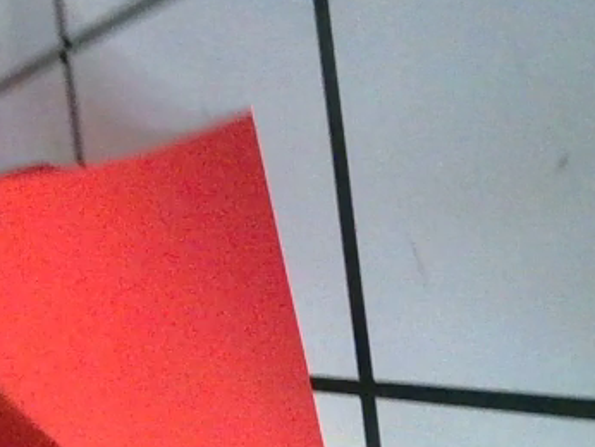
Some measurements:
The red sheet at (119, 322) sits 15.8 centimetres from the camera.
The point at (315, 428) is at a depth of 15.6 centimetres.
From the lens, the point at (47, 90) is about 22.0 centimetres away.
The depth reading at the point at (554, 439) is 12.0 centimetres.
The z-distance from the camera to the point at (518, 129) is 12.1 centimetres.
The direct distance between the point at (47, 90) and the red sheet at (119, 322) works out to 10.0 centimetres.
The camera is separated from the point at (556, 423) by 12.0 centimetres.
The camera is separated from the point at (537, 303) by 12.1 centimetres.
